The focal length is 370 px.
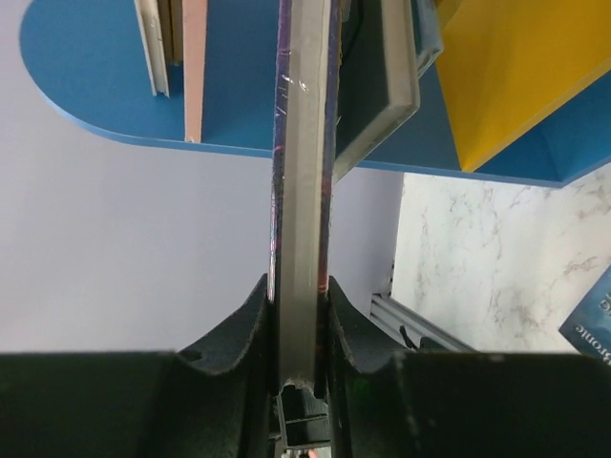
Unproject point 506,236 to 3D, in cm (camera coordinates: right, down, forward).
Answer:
(26.8, 0.8, 49.1)

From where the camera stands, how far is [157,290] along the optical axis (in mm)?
723

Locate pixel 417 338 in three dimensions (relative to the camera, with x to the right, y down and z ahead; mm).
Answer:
(204, 194, 667)

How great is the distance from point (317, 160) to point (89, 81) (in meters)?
0.266

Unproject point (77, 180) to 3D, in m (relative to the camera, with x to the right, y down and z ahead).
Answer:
(-0.405, -0.088, 0.662)

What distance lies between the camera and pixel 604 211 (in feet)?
1.221

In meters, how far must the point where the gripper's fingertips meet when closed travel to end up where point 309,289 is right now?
0.037

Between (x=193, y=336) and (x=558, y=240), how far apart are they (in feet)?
2.117

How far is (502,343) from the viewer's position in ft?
1.604

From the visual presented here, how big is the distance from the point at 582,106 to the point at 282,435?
44.9 cm

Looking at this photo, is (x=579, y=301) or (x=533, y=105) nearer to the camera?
(x=533, y=105)

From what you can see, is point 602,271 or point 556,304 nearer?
point 602,271

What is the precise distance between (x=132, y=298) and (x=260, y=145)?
1.759ft

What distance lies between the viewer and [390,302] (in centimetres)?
77.7

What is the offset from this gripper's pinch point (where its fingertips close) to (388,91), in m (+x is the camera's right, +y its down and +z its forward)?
(0.043, -0.088, 0.031)

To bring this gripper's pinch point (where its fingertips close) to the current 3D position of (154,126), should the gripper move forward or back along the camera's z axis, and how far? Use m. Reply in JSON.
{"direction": "forward", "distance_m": 0.143}

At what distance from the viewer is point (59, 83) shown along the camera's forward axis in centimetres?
28.5

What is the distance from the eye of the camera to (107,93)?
290 mm

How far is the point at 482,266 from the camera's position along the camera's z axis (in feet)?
1.738

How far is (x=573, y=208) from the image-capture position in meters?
0.404

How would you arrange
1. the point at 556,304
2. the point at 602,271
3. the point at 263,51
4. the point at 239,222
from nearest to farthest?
1. the point at 263,51
2. the point at 602,271
3. the point at 556,304
4. the point at 239,222

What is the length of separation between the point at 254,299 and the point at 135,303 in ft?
2.249

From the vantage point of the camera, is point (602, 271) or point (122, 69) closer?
point (122, 69)

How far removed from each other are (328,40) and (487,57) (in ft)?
0.982

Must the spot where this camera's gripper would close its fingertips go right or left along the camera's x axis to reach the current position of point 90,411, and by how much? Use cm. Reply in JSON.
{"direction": "left", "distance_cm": 1.6}

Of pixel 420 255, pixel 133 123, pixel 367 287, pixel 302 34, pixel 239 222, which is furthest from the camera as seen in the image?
pixel 367 287

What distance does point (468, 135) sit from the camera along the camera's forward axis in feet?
1.189
